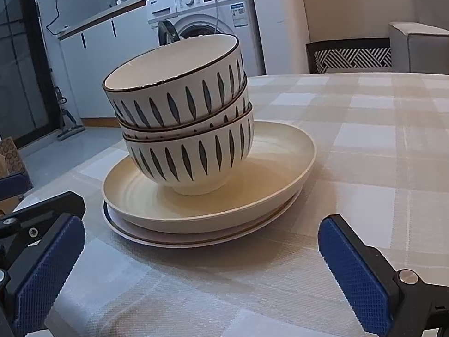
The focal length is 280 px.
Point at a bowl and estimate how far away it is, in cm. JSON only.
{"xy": [178, 83], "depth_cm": 17.4}
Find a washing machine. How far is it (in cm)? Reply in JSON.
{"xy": [197, 10], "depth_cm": 131.1}
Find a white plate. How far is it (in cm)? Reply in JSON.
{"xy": [124, 229], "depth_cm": 20.5}
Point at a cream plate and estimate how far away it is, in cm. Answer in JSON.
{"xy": [274, 173], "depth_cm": 25.4}
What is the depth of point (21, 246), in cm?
10.5
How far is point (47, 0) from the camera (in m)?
2.036
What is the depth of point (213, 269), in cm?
17.4
